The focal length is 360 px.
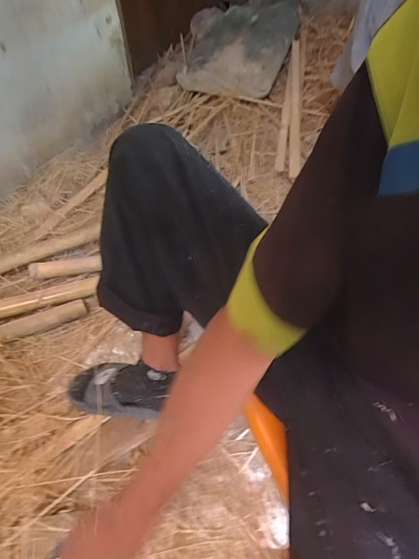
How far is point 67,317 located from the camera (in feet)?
2.652

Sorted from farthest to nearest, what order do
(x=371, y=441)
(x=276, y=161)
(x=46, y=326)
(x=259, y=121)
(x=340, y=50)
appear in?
(x=340, y=50) > (x=259, y=121) > (x=276, y=161) > (x=46, y=326) > (x=371, y=441)

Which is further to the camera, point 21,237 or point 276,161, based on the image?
point 276,161

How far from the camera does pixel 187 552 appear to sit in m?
0.587

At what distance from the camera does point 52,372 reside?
0.762 meters

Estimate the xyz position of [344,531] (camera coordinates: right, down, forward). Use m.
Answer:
(0.121, 0.225, 0.318)

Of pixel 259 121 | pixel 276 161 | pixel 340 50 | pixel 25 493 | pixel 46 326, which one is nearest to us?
pixel 25 493

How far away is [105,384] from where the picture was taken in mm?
653

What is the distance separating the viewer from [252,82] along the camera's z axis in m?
1.276

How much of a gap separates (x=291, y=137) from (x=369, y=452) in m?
1.049

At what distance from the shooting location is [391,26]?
179mm

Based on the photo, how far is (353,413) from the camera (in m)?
0.370

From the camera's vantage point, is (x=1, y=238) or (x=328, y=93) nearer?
(x=1, y=238)

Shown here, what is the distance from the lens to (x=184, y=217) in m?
0.451

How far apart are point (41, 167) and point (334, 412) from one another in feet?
3.528

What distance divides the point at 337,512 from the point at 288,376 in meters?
0.138

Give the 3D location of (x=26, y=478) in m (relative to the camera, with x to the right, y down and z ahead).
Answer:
(-0.307, 0.334, 0.598)

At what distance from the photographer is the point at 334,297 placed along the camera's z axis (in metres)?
0.275

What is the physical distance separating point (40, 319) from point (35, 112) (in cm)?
58.8

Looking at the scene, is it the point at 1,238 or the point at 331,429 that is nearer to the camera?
the point at 331,429

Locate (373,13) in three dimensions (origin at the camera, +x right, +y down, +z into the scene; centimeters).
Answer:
(40.1, -65.0, 86.9)

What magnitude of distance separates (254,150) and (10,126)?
70.8cm

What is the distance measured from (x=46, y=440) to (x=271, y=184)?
2.825 ft
